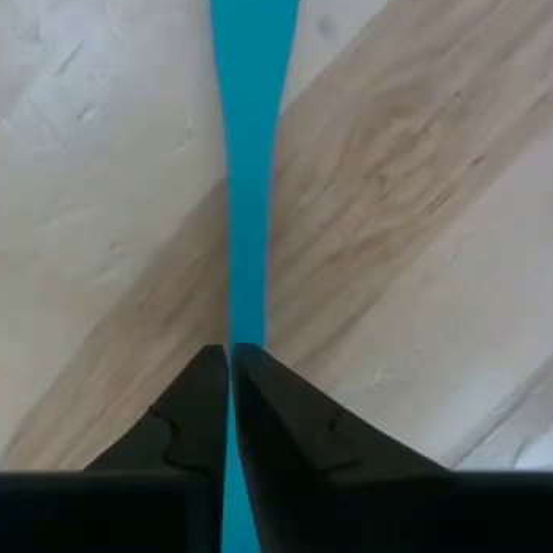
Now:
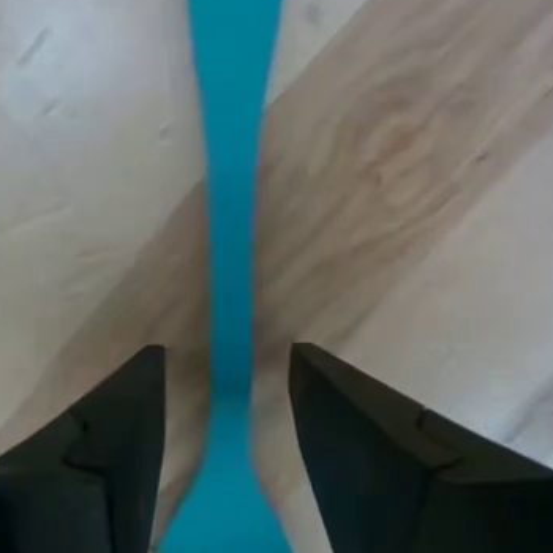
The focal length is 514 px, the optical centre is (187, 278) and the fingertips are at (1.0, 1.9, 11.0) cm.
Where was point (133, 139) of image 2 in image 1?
[158, 142]
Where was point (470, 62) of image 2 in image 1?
[469, 70]
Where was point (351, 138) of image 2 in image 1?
[359, 141]
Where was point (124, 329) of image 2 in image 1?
[147, 315]
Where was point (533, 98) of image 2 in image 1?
[527, 104]
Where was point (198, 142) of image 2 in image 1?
[219, 144]
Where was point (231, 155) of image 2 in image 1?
[249, 156]
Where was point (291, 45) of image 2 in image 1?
[305, 54]
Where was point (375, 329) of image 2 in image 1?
[378, 317]
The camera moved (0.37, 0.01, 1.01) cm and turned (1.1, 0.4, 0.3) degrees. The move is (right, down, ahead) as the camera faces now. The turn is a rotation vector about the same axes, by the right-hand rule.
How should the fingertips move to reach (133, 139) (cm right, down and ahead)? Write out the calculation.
Match in image 1: (158, 142)
Lens distortion: small
Corrected for the turn = (158, 142) rotated by (-1.1, -0.4, -0.3) degrees = (154, 153)
Parallax in x = 154 − 133 = 21 px
Pixels from centre = 154 − 187 = -33 px
Depth = (focal length × move right − pixels from centre × move ahead) ÷ parallax = (514 × 0.37 − (-33) × 1.01) ÷ 21 = (190.18 − (-33.33)) ÷ 21 = 223.51 ÷ 21 = 10.6 cm
Right of the camera = (x − centre x) × depth ÷ focal length = (133 − 187) × 10.6 ÷ 514 = -1.1 cm
Down from the camera = (y − centre y) × depth ÷ focal length = (139 − 278) × 10.6 ÷ 514 = -2.9 cm
From the fingertips = (right, down, depth) − fingertips = (-1.1, -2.9, 10.6) − (1.0, 1.9, 11.0) = (-2.1, -4.8, -0.4) cm
Between the fingers? no
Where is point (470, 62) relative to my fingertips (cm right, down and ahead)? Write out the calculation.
Match in image 1: (469, 70)
Lens distortion: small
Corrected for the turn = (469, 70) rotated by (-1.1, -0.4, -0.3) degrees = (461, 81)
Parallax in y = 81 − 62 = 19 px
Pixels from centre = 81 − 278 = -197 px
Depth = (focal length × move down − pixels from centre × move ahead) ÷ parallax = (514 × 0.01 − (-197) × 1.01) ÷ 19 = (5.14 − (-198.97)) ÷ 19 = 204.11 ÷ 19 = 10.7 cm
Right of the camera ≈ 6.0 cm
Down from the camera ≈ -4.6 cm
From the fingertips = (right, down, depth) − fingertips = (6.0, -4.6, 10.7) − (1.0, 1.9, 11.0) = (5.0, -6.5, -0.3) cm
Between the fingers? no
